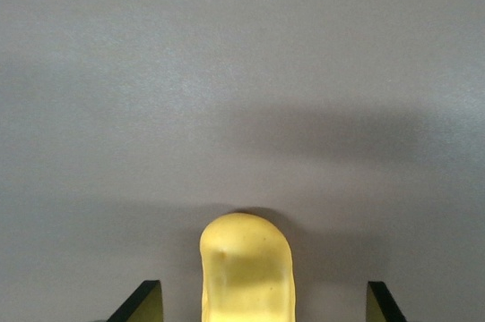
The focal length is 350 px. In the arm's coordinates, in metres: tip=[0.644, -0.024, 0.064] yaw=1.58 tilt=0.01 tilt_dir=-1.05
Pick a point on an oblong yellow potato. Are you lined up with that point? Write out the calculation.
Oblong yellow potato: at (249, 296)
Going straight down, the gripper lands at: (266, 297)
Gap right in the image: about -0.008 m
Gap up in the image: about 0.001 m
Image right, in the arm's axes = (cos(yaw), sin(yaw)) = (cos(1.58), sin(1.58)) = (-0.009, 1.000)
Image up, in the arm's axes = (-sin(yaw), cos(yaw)) = (-1.000, -0.009)
Move = gap right * image right + gap up * image up = -0.008 * (-0.009, 1.000) + 0.001 * (-1.000, -0.009) = (-0.001, -0.008) m
Goal = tip + move = (0.644, -0.024) + (-0.001, -0.008) = (0.643, -0.032) m
Distance to move = sqrt((-0.001)^2 + (-0.008)^2) = 0.008 m
Lined up (within 0.02 m)? 0.008 < 0.02, so yes
